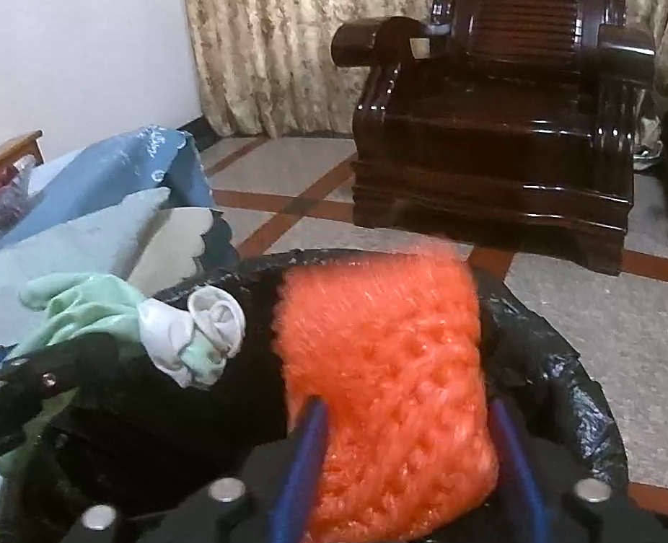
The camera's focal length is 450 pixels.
the dark wooden armchair at (502, 115) range from camera - 1033 millimeters
the black bag-lined bin at (560, 376) z-depth - 187 millimeters
point (97, 63) distance from viewpoint - 1826 millimeters
distance camera to point (444, 350) - 116 millimeters
depth at point (598, 399) - 169 millimeters
point (470, 481) camera range - 100 millimeters
